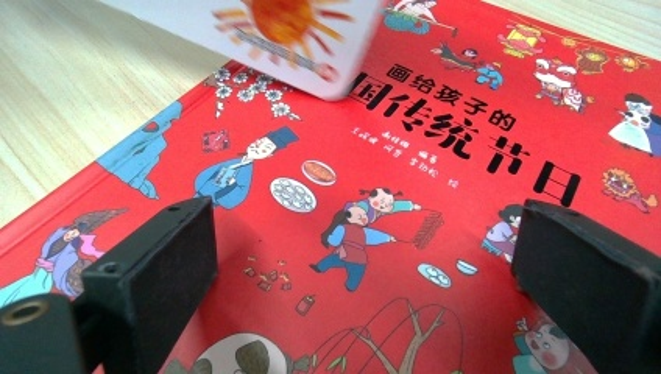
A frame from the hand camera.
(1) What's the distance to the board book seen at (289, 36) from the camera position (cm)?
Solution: 12.1 centimetres
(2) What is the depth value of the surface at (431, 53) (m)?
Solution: 0.149 metres
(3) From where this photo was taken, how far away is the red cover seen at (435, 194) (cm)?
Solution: 11.1 centimetres
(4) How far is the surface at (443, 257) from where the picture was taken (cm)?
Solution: 10.0 centimetres
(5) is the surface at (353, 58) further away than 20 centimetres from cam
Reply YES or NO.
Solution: NO
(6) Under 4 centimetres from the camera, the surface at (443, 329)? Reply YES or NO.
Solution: NO
